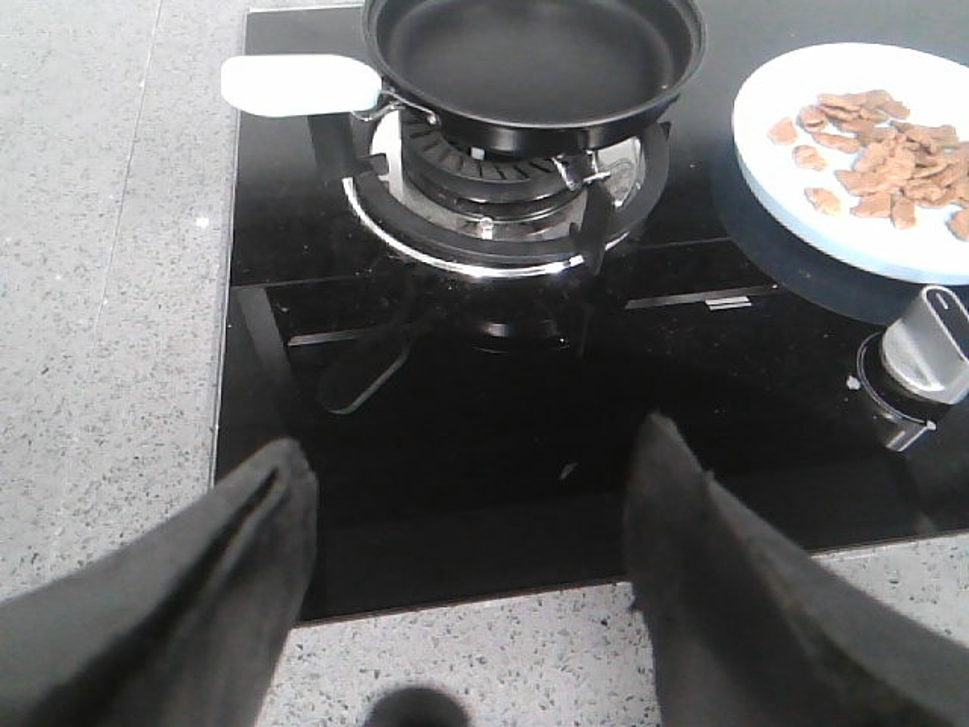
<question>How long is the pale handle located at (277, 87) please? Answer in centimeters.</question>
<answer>about 6.4 cm</answer>
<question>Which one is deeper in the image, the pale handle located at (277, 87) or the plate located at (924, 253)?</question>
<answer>the plate</answer>
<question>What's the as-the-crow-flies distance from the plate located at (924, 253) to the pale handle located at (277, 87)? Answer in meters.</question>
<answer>about 0.318 m</answer>
